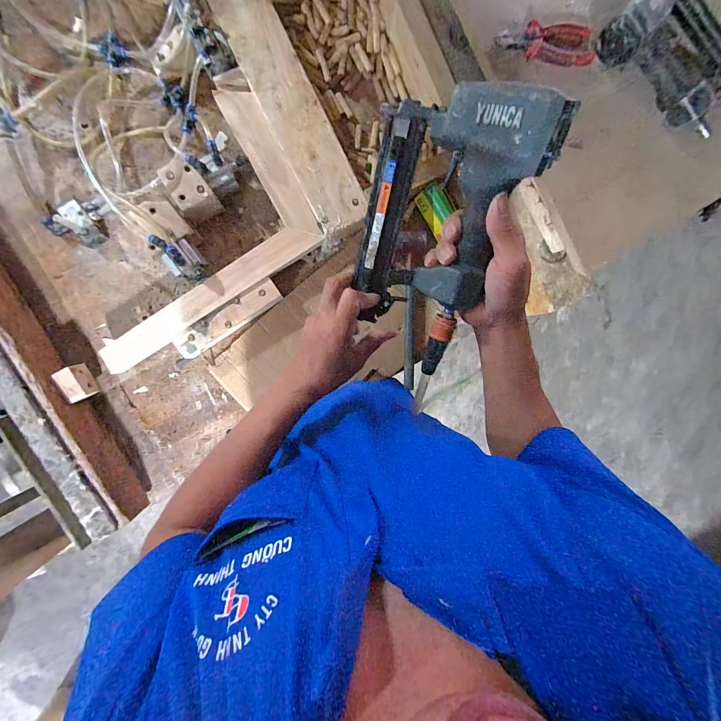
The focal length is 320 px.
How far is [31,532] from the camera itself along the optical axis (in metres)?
0.765

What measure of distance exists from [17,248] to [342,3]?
75.1 cm

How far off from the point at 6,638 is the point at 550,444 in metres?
2.528

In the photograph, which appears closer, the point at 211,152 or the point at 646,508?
the point at 646,508

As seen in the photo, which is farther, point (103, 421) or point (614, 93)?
point (103, 421)

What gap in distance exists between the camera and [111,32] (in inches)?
22.98

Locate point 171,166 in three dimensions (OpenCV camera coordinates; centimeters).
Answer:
(-31.9, -32.8, 54.4)

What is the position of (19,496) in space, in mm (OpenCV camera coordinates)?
(-1082, 433, 1022)

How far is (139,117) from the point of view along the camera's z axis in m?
0.596

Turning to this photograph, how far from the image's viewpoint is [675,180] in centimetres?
53.3

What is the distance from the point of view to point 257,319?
63.4 centimetres

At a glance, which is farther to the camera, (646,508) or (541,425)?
(541,425)

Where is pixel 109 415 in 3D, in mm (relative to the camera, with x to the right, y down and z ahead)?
(-497, 108, 637)

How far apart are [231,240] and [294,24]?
0.404m

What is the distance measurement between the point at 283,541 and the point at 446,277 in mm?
285

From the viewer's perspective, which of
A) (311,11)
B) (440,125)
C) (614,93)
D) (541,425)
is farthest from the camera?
(311,11)

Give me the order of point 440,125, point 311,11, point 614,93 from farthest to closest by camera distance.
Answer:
point 311,11
point 614,93
point 440,125

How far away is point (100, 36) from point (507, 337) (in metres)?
0.876

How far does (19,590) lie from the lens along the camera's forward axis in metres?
1.443

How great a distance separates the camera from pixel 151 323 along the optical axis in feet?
1.883

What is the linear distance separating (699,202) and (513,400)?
20.78 inches

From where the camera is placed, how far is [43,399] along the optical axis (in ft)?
1.749

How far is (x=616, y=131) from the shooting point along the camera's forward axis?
525 mm
